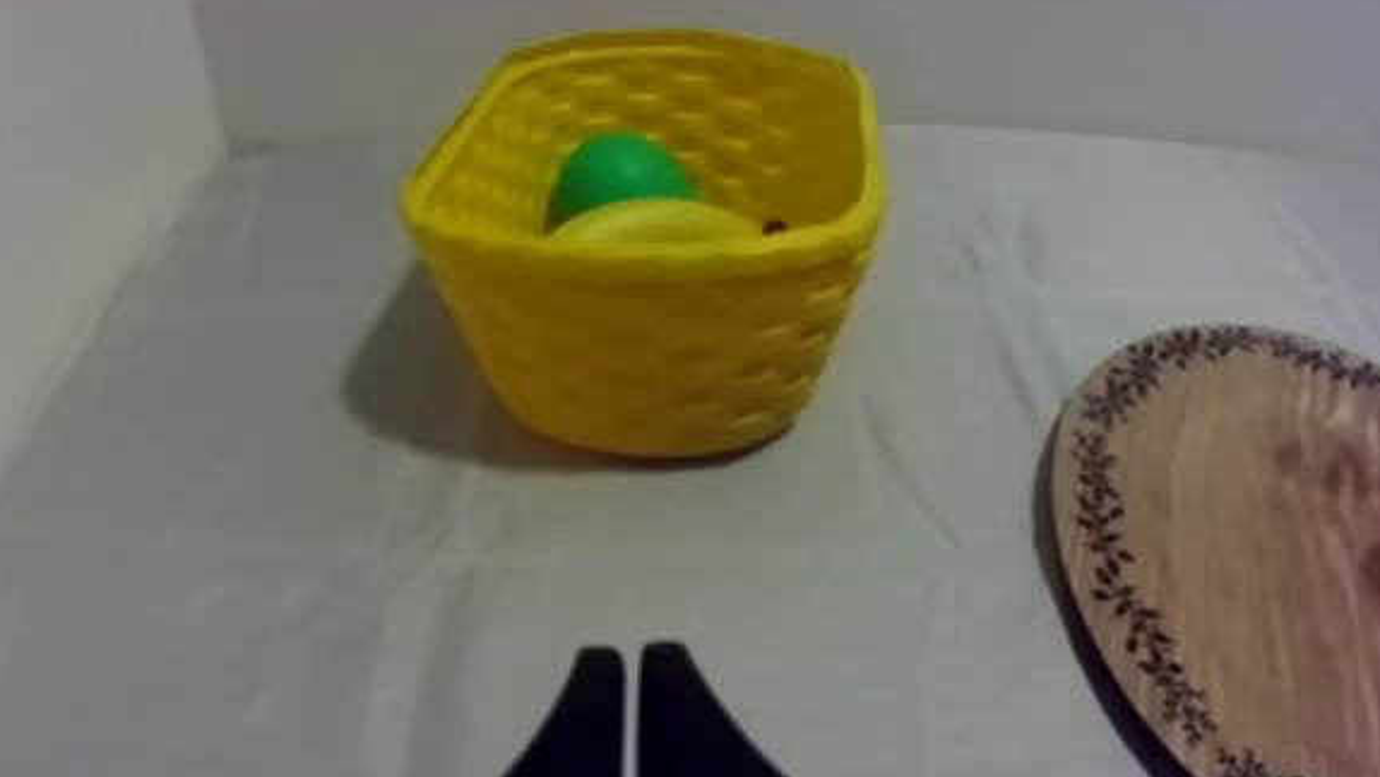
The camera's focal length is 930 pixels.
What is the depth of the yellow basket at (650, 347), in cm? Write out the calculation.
True size ≈ 16.2 cm
Opposite edges: (417, 244), (871, 244)
Size in the image = 871 - 417 = 454 px
Distance = focal length · true size / size in the image = 930 · 16.2 / 454 = 33.2 cm
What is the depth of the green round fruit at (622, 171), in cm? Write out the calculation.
True size ≈ 6.3 cm
Opposite edges: (555, 184), (676, 161)
Size in the image = √((676 - 555)² + (184 - 161)²) = 123 px
Distance = focal length · true size / size in the image = 930 · 6.3 / 123 = 47.6 cm
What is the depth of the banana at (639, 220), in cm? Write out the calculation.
True size ≈ 8.5 cm
Opposite edges: (570, 220), (746, 220)
Size in the image = 746 - 570 = 176 px
Distance = focal length · true size / size in the image = 930 · 8.5 / 176 = 44.9 cm
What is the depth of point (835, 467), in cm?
37.3
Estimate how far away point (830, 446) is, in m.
0.381
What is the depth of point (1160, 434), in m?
0.357
